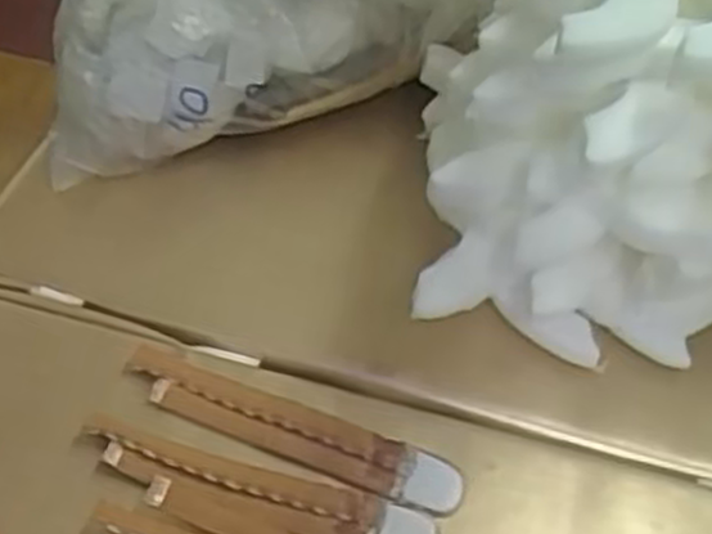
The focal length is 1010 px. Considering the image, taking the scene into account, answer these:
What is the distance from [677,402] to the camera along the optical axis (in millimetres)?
482

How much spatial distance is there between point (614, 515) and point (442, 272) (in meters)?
0.123

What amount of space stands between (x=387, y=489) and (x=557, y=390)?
10.2cm

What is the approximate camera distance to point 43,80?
5.338 feet

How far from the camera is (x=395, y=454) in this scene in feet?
1.429

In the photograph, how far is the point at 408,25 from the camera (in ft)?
1.827

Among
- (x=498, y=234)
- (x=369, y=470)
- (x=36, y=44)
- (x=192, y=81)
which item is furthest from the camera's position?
(x=36, y=44)

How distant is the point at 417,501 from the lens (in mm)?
427

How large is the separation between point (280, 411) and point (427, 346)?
0.285 feet

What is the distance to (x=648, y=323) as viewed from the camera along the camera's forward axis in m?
0.483

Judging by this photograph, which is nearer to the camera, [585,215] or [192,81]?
[585,215]

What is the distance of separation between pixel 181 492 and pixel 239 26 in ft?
0.805

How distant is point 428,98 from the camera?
0.576 meters

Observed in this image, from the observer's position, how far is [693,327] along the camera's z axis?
489 millimetres

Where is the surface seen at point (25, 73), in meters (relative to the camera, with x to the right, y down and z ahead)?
(-0.552, -0.321, 1.633)

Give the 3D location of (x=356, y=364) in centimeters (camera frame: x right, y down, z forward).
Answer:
(0.0, 4.5, 48.5)

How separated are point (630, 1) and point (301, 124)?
0.760ft

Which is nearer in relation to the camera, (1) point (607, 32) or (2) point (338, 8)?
(1) point (607, 32)

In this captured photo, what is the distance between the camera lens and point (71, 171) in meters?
0.541

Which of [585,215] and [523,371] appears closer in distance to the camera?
[585,215]

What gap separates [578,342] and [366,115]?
0.192 meters

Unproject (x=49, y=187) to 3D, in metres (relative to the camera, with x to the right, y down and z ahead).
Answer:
(-0.167, -0.043, 0.539)

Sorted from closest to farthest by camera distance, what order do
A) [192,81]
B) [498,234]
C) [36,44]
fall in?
[498,234], [192,81], [36,44]
